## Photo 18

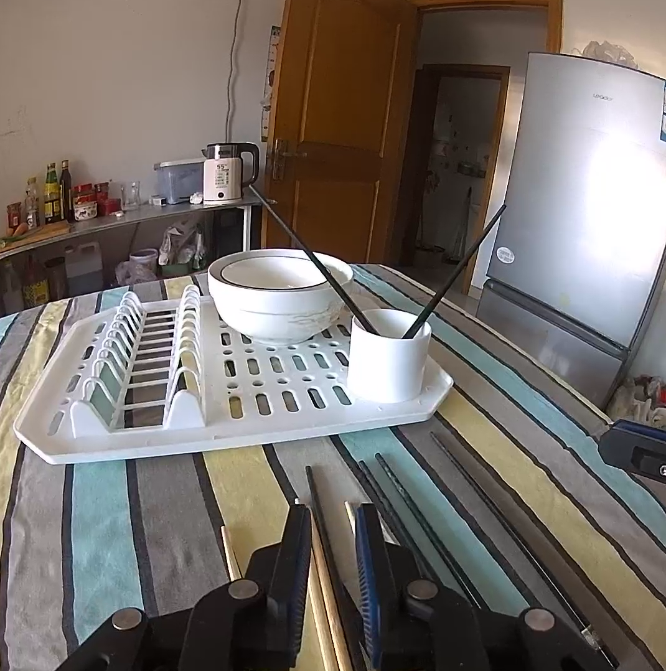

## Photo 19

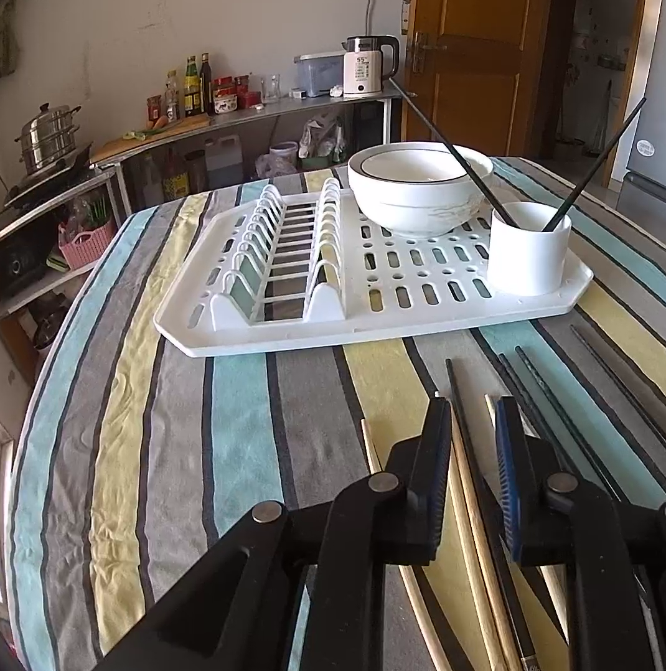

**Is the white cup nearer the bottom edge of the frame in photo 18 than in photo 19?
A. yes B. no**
A. yes

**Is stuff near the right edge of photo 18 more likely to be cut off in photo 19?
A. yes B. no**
A. yes

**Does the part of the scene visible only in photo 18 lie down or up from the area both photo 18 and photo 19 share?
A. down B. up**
B. up

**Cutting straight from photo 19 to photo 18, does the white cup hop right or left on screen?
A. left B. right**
A. left

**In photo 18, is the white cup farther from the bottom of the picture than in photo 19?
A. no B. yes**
A. no

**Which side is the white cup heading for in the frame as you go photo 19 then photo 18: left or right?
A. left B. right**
A. left

